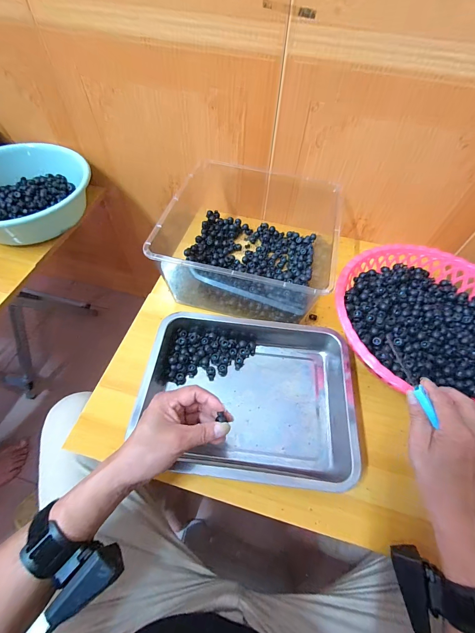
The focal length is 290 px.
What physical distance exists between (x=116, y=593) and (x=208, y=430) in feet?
0.884

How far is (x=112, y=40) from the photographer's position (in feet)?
1.695

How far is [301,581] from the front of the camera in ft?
2.056

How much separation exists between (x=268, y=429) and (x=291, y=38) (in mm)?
604

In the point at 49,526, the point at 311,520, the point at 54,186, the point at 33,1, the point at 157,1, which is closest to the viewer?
the point at 49,526

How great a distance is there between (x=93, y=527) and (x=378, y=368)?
383 mm

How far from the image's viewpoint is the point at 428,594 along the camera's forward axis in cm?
30.1

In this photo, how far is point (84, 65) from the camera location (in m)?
0.562

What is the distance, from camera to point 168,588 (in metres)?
0.403

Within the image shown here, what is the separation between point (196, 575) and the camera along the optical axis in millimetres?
423

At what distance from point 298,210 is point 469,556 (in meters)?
0.628

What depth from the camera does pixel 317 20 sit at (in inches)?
16.63

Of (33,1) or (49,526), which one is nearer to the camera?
(49,526)

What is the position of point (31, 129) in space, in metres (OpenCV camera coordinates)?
(-0.502, -0.454, 0.698)

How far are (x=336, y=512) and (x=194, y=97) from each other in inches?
28.77

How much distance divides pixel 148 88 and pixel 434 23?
0.473 meters

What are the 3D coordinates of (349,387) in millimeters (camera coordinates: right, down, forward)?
(169, 107, 434)

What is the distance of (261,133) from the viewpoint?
56.2 cm

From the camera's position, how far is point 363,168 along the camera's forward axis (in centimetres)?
56.4

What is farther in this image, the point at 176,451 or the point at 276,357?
the point at 276,357

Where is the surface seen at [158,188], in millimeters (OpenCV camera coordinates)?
(-202, -327, 736)

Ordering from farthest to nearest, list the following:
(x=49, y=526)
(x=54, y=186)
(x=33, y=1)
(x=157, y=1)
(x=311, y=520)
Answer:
(x=54, y=186) > (x=33, y=1) > (x=157, y=1) > (x=311, y=520) > (x=49, y=526)

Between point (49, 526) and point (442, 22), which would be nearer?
point (49, 526)
